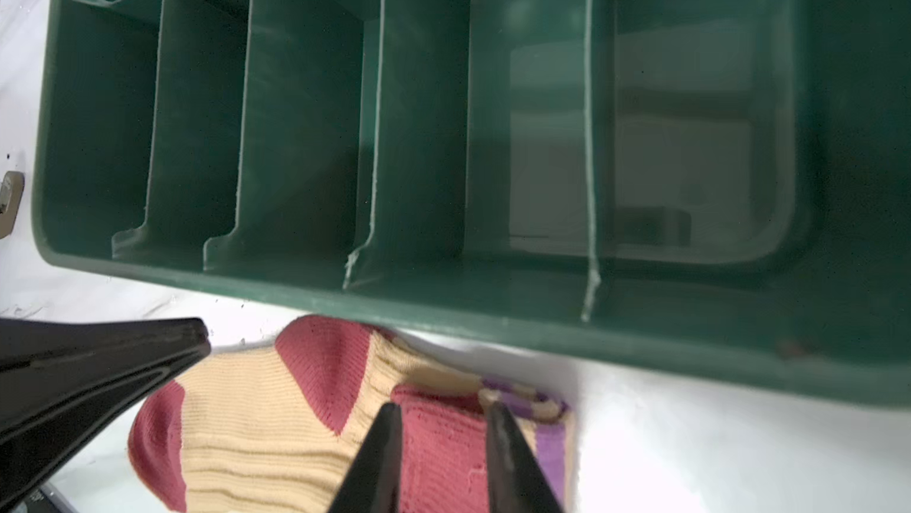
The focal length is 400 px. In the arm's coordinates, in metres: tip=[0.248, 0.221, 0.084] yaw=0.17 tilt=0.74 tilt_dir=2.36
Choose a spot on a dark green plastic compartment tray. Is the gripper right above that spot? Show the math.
Dark green plastic compartment tray: at (661, 90)
Going straight down, the gripper lands at: (523, 353)
Error right in the image ≈ 0.054 m
Error up in the image ≈ 0.092 m
Image right, in the arm's axes = (cos(yaw), sin(yaw)) = (cos(0.17), sin(0.17)) = (0.986, 0.169)
Image up, in the arm's axes = (-sin(yaw), cos(yaw)) = (-0.169, 0.986)
Move = error right · image right + error up · image up = 0.054 · (0.986, 0.169) + 0.092 · (-0.169, 0.986) = (0.038, 0.100) m
Goal = tip + move = (0.248, 0.221) + (0.038, 0.100) = (0.286, 0.321) m
Distance to move = √(0.038² + 0.100²) = 0.107 m
Lined up (within 0.02 m)? 0.107 ≥ 0.02, so no
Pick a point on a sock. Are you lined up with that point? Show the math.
Sock: at (243, 440)
Going straight down, the gripper lands at: (523, 353)
Error right in the image ≈ -0.154 m
Error up in the image ≈ -0.058 m
Image right, in the arm's axes = (cos(yaw), sin(yaw)) = (cos(0.17), sin(0.17)) = (0.986, 0.169)
Image up, in the arm's axes = (-sin(yaw), cos(yaw)) = (-0.169, 0.986)
Move = error right · image right + error up · image up = -0.154 · (0.986, 0.169) + (-0.058) · (-0.169, 0.986) = (-0.142, -0.083) m
Goal = tip + move = (0.248, 0.221) + (-0.142, -0.083) = (0.106, 0.138) m
Distance to move = √((-0.142)² + (-0.083)²) = 0.164 m
Lined up (within 0.02 m)? 0.164 ≥ 0.02, so no
